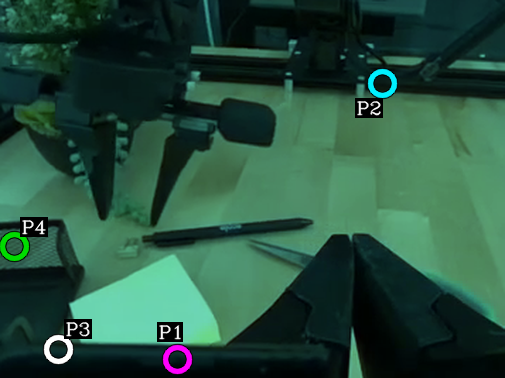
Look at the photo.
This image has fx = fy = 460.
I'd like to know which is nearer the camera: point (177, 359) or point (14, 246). Point (177, 359)
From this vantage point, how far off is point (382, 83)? Roughly 662 mm
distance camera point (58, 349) Roughly 37 mm
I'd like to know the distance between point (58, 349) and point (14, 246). Roughly 379 mm
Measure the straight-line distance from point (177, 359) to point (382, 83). Roughly 679 mm
